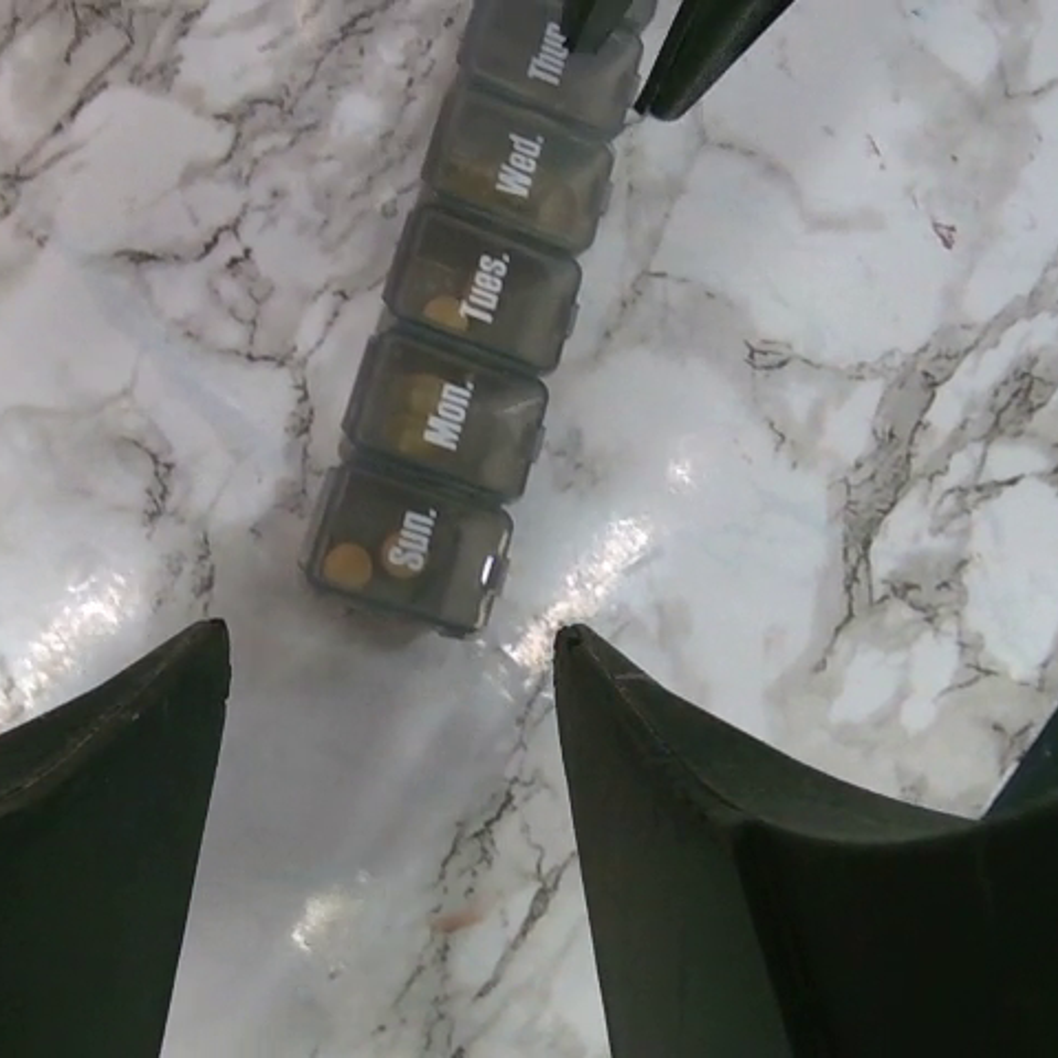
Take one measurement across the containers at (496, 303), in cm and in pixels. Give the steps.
True span ≈ 4.0 cm
Endpoints: (390, 272), (572, 326)
Apparent span = √((572 - 390)² + (326 - 272)²) = 190 px
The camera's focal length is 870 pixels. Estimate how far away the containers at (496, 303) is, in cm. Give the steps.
Distance = focal length × true span / apparent span = 870 × 4.0 / 190 = 18.3 cm
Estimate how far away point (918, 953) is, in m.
0.047
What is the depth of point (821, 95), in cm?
23.1
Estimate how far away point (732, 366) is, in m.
0.217
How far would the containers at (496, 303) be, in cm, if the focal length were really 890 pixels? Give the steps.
Distance = focal length × true span / apparent span = 890 × 4.0 / 190 = 18.7 cm
